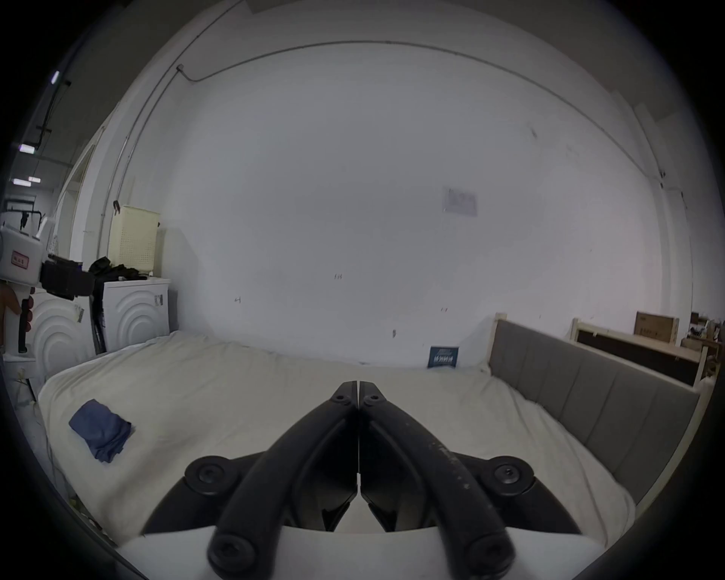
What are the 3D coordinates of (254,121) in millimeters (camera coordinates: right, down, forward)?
(-820, -1280, 1156)

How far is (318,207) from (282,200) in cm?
24.2

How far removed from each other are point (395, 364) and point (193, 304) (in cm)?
145.5

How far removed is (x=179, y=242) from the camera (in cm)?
123.6

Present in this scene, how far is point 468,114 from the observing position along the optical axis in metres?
1.07

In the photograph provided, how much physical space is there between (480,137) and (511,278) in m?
0.99

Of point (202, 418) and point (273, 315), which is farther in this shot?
point (273, 315)

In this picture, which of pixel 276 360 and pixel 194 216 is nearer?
pixel 276 360

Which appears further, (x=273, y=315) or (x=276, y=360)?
(x=273, y=315)

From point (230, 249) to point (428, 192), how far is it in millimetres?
1279

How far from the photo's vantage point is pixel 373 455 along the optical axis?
7.4cm

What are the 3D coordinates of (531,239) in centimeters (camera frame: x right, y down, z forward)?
(112.0, -33.6, 111.4)

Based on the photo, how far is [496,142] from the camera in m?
1.08

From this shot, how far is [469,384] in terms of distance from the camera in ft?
2.87

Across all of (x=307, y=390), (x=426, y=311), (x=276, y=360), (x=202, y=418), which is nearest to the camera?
(x=202, y=418)

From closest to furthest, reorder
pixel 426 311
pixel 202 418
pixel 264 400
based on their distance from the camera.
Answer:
pixel 202 418 < pixel 264 400 < pixel 426 311

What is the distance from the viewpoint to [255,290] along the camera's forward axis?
1.21 metres

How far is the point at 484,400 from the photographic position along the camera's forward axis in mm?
717

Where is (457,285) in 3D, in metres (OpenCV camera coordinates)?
(0.543, -0.030, 1.152)

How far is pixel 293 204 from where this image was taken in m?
1.17

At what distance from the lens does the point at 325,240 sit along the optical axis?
117.5 cm

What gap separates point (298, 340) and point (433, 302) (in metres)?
0.81

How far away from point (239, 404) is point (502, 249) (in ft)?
5.01
